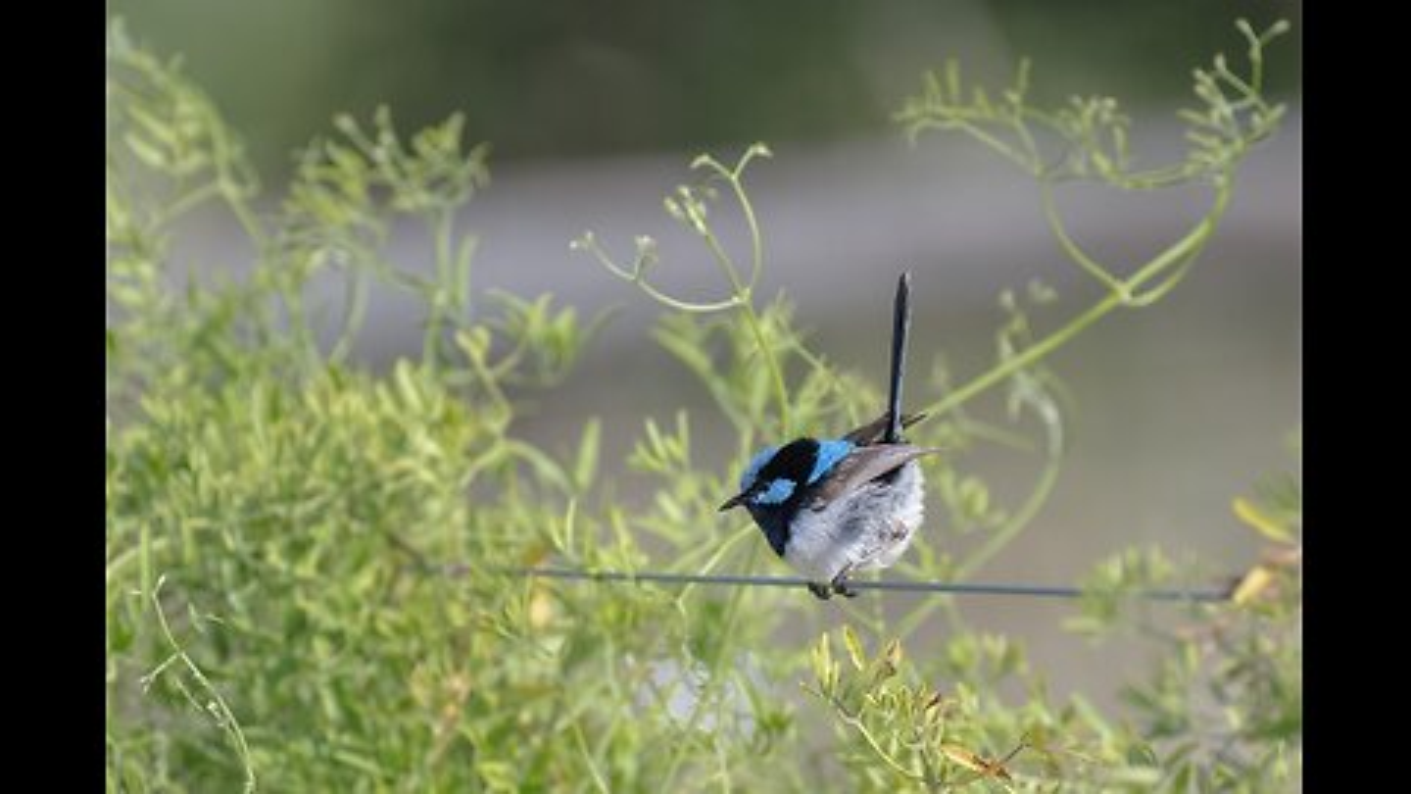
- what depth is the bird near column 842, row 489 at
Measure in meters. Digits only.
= 1.26
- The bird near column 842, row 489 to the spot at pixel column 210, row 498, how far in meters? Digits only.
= 0.30
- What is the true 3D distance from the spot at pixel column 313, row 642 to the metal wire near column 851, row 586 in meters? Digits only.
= 0.25
